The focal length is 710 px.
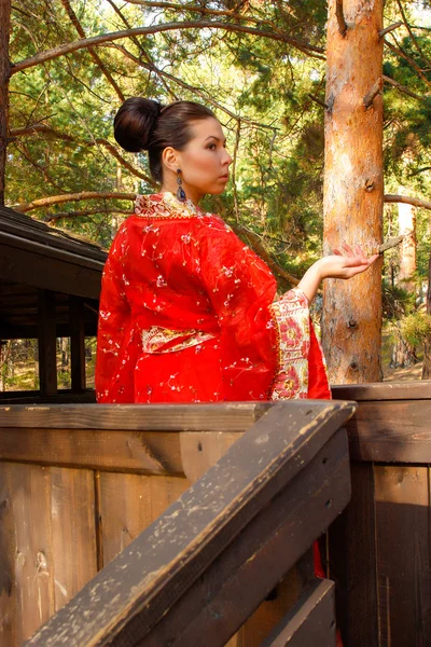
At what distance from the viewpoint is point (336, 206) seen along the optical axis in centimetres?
613

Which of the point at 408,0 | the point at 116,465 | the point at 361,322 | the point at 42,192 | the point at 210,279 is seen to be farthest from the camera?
the point at 42,192

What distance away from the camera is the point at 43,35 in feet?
33.0

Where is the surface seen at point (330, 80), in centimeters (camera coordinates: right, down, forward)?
(102, -217, 633)

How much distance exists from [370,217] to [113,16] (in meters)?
16.3

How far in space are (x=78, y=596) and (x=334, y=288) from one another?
5.33 m

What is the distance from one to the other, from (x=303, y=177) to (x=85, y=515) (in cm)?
1101

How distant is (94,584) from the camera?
101cm

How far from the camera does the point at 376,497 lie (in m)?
2.03

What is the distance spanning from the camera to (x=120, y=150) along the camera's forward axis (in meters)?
16.9

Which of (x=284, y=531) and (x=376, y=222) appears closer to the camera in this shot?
(x=284, y=531)

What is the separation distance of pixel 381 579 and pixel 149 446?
0.90 metres

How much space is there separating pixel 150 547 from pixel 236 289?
124 centimetres

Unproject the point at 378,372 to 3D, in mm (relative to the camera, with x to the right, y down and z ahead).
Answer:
(1416, 425, 6152)

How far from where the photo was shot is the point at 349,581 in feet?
6.63

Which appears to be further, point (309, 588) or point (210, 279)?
point (210, 279)

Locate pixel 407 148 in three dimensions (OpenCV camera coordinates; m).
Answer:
(2.74, -2.49, 10.10)

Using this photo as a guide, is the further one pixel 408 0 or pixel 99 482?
pixel 408 0

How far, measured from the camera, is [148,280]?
238 centimetres

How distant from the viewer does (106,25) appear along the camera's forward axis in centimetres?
2112

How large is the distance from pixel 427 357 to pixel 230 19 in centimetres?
528

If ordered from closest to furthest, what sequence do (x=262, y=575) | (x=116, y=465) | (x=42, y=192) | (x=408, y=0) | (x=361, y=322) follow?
1. (x=262, y=575)
2. (x=116, y=465)
3. (x=361, y=322)
4. (x=408, y=0)
5. (x=42, y=192)

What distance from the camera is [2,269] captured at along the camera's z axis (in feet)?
14.1
